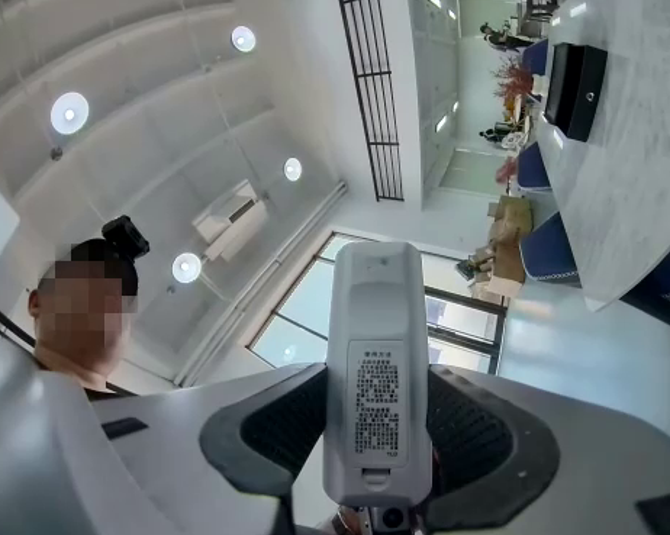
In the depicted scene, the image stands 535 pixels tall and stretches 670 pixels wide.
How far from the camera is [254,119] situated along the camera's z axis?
172.76 inches

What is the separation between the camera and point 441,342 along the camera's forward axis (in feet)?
10.90

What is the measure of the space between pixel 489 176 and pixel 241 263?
6.73 meters

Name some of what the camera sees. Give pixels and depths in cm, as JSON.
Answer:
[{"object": "white slab-shaped plastic remote control", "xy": [376, 360], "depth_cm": 8.9}]

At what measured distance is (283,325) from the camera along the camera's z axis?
4.49 metres

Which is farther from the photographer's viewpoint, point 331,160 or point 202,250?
point 331,160

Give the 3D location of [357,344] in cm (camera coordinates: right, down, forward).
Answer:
(0.9, 3.4, 9.5)

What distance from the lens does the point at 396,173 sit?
15.559 feet

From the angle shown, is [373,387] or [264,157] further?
[264,157]

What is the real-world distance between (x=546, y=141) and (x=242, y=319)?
16.865 feet

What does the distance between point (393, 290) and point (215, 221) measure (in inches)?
180.84

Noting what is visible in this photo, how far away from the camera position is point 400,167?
14.901ft

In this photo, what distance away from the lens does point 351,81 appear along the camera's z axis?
11.584 ft

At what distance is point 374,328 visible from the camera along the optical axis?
9.5cm

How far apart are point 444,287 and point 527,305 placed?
153.4 centimetres

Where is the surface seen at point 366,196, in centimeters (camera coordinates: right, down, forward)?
(82.5, -196.5, 581.4)

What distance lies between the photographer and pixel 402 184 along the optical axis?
4.87 metres

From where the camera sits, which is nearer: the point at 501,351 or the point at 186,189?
the point at 501,351
